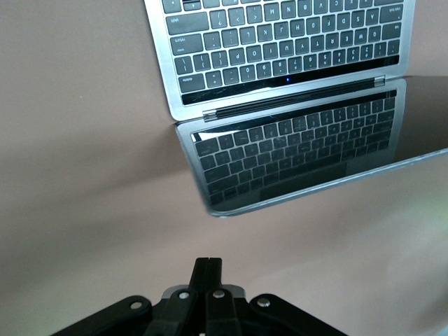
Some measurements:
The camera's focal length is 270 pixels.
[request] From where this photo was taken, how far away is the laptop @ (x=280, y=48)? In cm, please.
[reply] 29.4
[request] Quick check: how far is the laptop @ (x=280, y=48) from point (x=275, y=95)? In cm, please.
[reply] 4.9
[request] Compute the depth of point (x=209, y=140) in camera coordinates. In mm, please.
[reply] 241
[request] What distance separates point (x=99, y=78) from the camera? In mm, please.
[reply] 265
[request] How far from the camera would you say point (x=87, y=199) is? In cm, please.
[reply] 30.5
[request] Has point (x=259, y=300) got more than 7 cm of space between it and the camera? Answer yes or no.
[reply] yes
